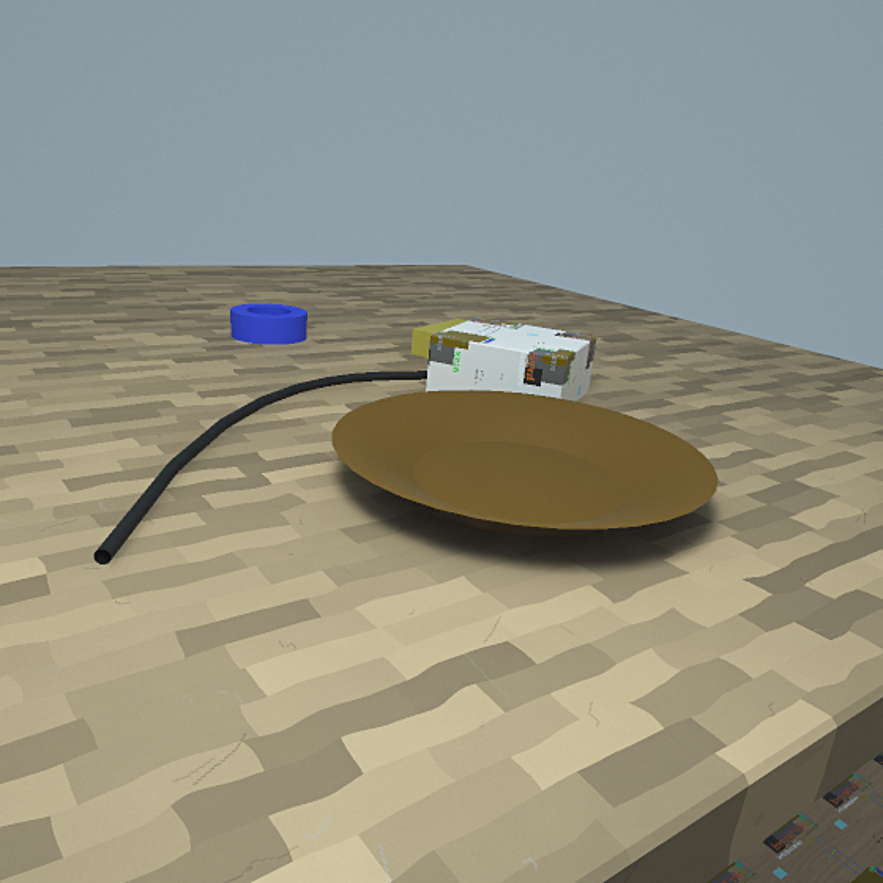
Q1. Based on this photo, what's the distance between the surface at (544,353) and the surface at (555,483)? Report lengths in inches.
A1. 4.5 inches

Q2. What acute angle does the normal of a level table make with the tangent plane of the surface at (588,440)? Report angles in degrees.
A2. 64 deg

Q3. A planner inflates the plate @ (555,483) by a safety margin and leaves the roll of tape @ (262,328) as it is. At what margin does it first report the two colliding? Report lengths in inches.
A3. 7.4 inches

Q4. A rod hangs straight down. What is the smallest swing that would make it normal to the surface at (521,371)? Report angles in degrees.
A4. 90 deg

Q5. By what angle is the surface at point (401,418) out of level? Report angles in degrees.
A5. 26 deg

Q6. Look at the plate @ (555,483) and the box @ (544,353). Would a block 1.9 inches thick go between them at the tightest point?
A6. No

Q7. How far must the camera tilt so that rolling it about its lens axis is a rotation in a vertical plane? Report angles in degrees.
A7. 20 deg

